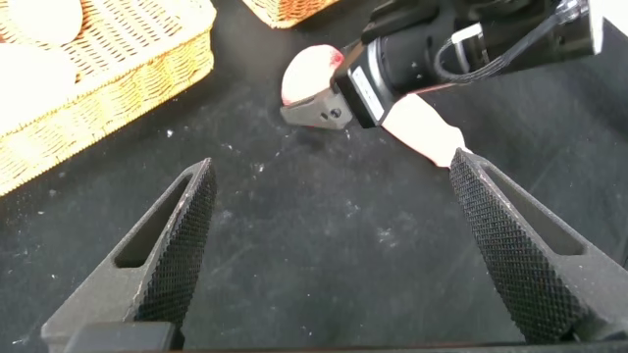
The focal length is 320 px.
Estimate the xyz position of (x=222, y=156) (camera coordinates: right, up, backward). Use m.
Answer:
(-0.082, 0.018, -0.303)

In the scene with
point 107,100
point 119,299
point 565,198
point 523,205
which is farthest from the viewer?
point 565,198

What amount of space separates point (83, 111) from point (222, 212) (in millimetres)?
133

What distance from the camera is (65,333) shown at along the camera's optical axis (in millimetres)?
62

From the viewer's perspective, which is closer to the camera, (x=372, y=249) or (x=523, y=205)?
(x=523, y=205)

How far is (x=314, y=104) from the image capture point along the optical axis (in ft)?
0.845

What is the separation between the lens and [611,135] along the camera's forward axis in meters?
0.447

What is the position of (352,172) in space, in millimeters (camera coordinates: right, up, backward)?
(47, 3, -330)

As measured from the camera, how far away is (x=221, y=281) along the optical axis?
0.264 meters

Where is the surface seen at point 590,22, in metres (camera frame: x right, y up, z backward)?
(0.149, 0.081, -0.166)

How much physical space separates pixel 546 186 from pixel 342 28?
0.318 metres

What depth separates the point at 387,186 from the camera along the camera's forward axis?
33.3 centimetres

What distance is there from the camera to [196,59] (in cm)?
30.4

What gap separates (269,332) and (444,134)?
27.0 cm

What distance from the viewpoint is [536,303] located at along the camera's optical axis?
77 millimetres

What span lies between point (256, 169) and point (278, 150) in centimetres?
3.0

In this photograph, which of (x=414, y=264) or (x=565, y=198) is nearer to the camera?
(x=414, y=264)

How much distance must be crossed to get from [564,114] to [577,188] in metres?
0.114

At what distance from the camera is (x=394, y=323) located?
28.4 cm

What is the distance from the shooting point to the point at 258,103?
332mm

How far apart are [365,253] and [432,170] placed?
0.419 ft

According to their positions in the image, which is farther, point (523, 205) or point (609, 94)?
point (609, 94)

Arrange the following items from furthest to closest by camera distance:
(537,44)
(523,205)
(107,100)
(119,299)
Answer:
(107,100) > (537,44) > (523,205) > (119,299)
